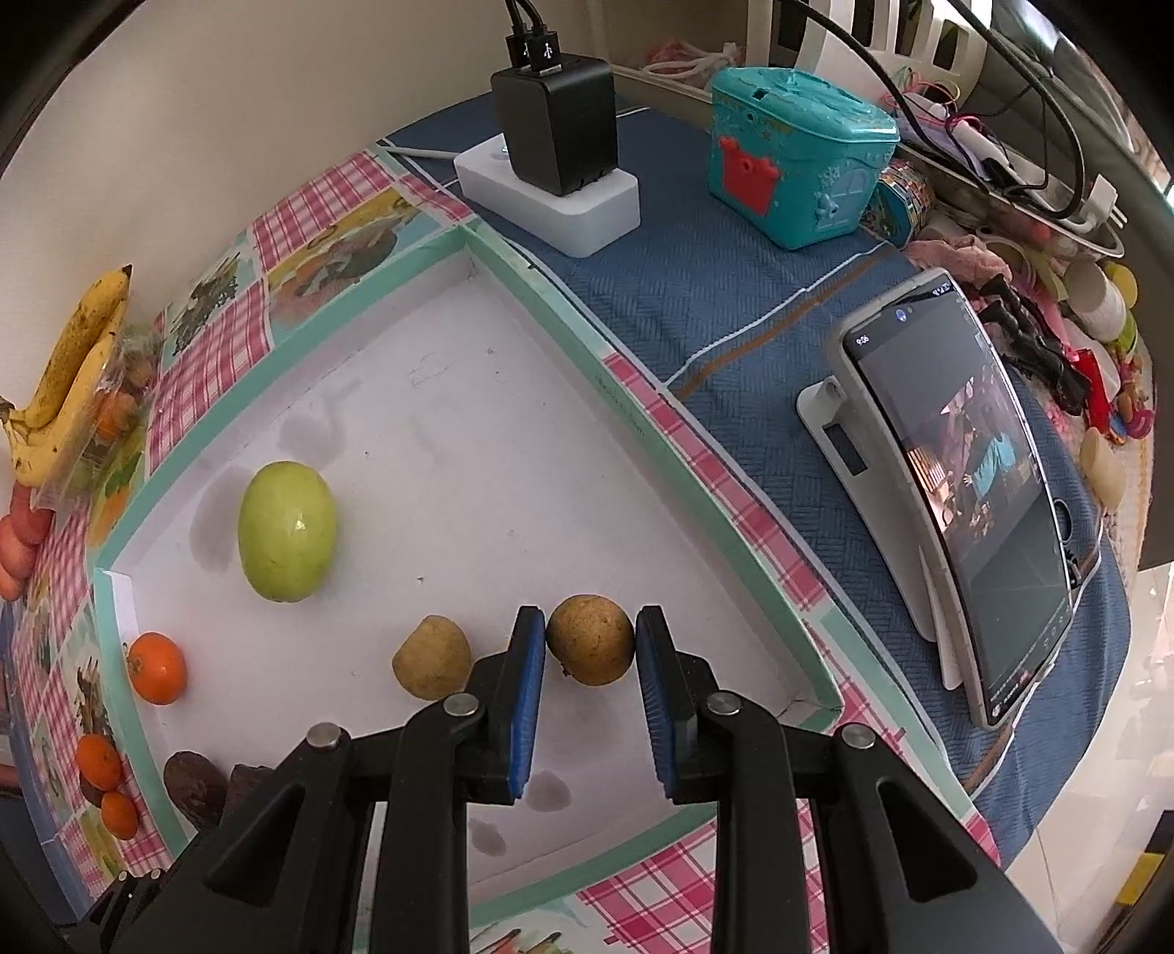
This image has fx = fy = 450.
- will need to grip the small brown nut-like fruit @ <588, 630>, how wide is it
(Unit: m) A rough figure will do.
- I'd estimate 0.02 meters.
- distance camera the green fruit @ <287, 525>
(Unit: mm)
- I'd estimate 124 millimeters.
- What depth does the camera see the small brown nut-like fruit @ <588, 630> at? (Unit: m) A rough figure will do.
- It's about 0.12 meters away.
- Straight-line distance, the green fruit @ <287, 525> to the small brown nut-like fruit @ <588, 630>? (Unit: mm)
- Looks like 102 millimeters.
